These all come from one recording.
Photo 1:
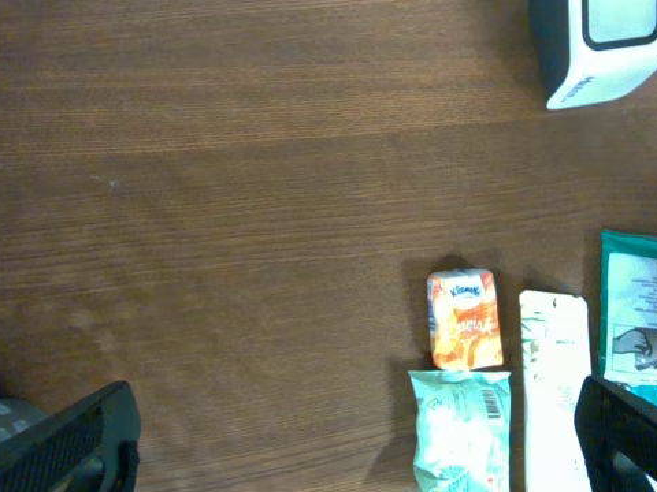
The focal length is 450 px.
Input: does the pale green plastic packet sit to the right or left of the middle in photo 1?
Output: right
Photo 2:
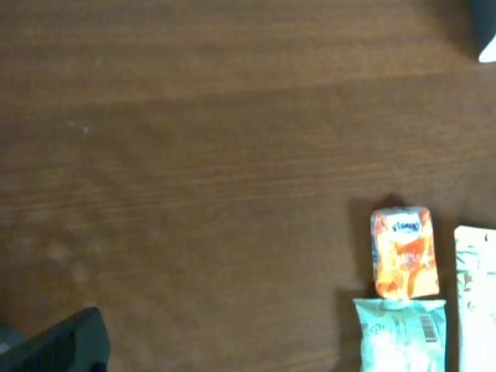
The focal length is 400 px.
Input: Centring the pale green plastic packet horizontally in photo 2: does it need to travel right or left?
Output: left
